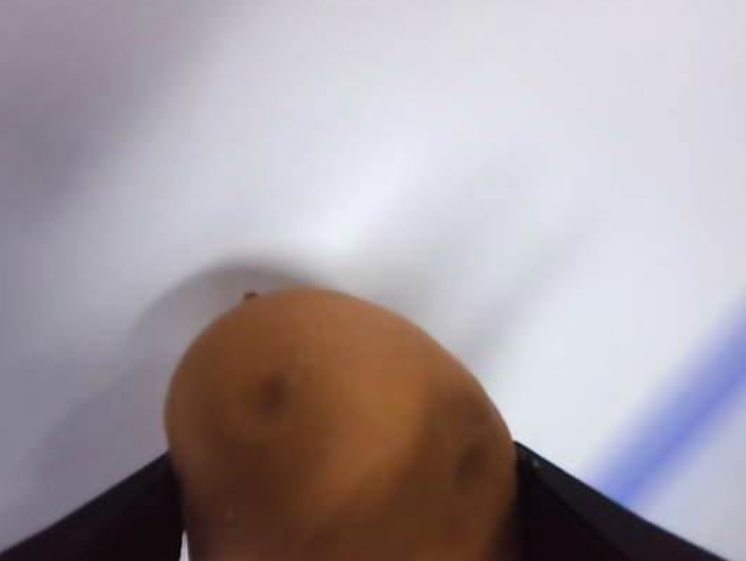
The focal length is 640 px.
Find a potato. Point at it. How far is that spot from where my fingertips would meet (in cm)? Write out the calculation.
Where the fingertips would meet: at (347, 466), depth ≈ 13.3 cm
Potato: at (342, 455), depth ≈ 9.6 cm
Forward = object depth − fingertip depth = 9.6 − 13.3 = -3.7 cm
Right of the fingertips ≈ -0.1 cm
Down from the fingertips ≈ -0.9 cm
Straight-line distance = √(forward² + right² + down²) = √((-3.7)² + (-0.1)² + (-0.9)²) = 3.8 cm
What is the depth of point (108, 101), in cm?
14.5
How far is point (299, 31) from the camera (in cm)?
15.1
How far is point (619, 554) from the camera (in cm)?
8.8
